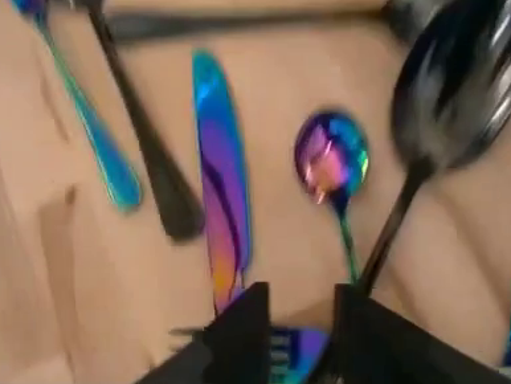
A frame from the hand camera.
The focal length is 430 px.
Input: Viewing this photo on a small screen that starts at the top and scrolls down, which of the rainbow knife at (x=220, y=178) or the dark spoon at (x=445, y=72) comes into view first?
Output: the dark spoon
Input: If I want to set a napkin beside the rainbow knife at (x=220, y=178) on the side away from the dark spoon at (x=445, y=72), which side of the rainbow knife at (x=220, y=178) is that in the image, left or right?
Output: left
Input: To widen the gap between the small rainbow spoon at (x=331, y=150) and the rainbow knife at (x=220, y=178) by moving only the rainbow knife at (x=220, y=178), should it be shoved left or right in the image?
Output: left
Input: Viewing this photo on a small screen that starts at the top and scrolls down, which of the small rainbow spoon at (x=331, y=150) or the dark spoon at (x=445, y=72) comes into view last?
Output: the small rainbow spoon
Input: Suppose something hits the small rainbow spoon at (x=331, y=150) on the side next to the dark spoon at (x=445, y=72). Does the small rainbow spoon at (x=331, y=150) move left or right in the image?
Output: left
